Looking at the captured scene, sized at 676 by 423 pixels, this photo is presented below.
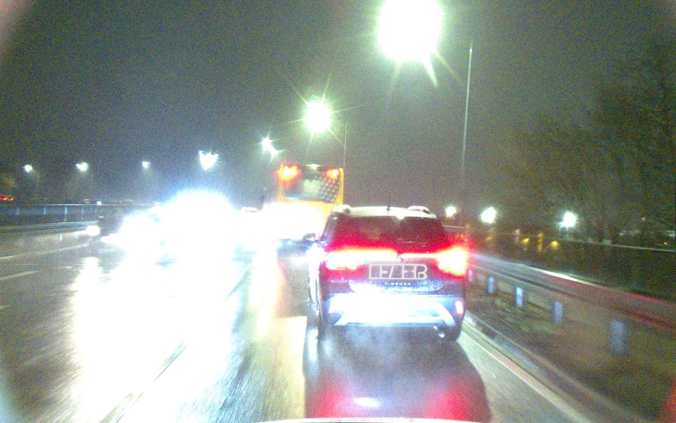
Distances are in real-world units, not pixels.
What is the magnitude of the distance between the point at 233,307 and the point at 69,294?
321 centimetres

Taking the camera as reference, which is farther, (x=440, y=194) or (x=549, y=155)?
(x=549, y=155)

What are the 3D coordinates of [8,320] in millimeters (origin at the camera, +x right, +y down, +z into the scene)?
(-4387, 1397, 7446)

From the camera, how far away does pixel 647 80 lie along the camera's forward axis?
78.7ft

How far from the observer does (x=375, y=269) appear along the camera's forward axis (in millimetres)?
5729

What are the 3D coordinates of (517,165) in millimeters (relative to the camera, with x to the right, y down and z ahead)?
(7076, -1654, 23080)

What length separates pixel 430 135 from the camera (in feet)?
18.8

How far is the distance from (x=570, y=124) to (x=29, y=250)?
18.2 metres

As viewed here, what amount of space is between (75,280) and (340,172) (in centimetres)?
1147

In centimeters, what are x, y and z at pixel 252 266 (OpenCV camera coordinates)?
(-240, 146, 1494)

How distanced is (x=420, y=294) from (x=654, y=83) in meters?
17.6

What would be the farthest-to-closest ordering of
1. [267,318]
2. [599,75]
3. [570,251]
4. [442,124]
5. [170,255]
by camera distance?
[599,75] → [170,255] → [570,251] → [267,318] → [442,124]

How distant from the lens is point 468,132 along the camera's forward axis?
22589 millimetres

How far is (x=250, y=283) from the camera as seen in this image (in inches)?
448

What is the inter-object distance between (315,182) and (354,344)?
51.0ft

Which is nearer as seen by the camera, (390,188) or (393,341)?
(393,341)

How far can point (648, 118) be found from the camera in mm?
20148

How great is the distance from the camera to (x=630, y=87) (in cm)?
2015

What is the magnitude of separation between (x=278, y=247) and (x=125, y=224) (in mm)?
5420

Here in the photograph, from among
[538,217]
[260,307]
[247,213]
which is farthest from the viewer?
[247,213]

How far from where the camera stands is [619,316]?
5.21 m

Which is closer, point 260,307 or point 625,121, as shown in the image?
point 260,307

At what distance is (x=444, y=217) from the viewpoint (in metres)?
5.90
